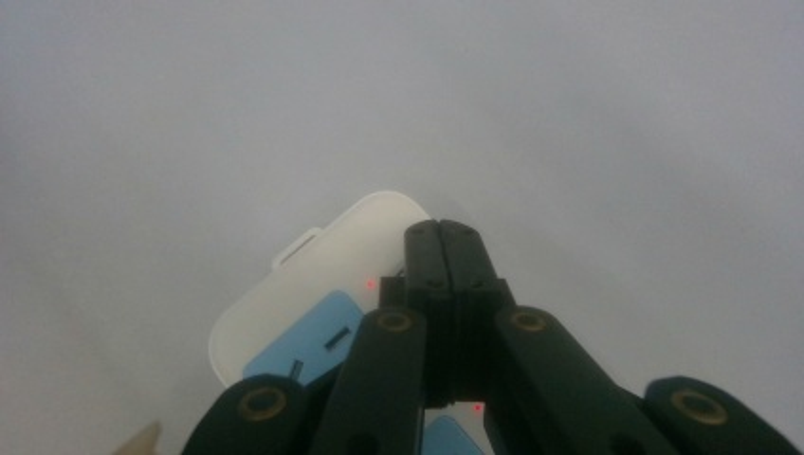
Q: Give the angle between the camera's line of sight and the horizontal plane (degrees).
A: 79
